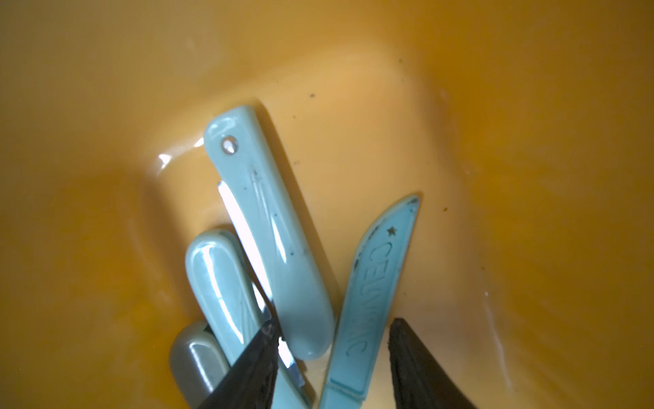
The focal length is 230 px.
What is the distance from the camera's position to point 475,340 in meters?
0.103

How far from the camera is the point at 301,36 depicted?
0.282ft

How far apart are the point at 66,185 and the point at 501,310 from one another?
0.168 meters

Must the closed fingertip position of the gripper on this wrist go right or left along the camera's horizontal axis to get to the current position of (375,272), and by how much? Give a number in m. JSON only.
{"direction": "right", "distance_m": 0.019}

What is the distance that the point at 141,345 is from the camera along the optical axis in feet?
0.297

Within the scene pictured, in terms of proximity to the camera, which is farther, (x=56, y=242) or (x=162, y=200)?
(x=162, y=200)

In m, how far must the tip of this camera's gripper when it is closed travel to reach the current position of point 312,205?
0.050

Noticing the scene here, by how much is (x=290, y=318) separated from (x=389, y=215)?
55 mm

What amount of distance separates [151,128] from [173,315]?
74 millimetres

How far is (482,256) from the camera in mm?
96

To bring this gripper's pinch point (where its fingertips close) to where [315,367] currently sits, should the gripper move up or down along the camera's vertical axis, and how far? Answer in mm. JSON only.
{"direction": "down", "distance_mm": 20}

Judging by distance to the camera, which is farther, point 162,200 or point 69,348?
point 162,200

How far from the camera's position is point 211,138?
8.3 cm

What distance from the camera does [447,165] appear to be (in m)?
0.092

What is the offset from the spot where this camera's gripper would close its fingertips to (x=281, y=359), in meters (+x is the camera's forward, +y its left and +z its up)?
(0.003, 0.021, -0.012)

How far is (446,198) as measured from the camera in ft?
0.308

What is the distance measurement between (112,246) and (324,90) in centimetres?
9.9

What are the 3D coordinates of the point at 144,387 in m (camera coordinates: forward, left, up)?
(0.089, 0.071, -0.067)

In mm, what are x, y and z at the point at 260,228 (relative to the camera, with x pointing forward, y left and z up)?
(87, 26, -9)

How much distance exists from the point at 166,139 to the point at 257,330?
0.080 m

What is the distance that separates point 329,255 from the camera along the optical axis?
99 mm

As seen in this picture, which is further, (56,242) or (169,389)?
(169,389)

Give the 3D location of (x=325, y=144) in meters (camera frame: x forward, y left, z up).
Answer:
(0.093, 0.001, 0.022)

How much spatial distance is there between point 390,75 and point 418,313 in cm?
9.4

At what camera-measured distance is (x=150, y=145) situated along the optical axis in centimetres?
9.0
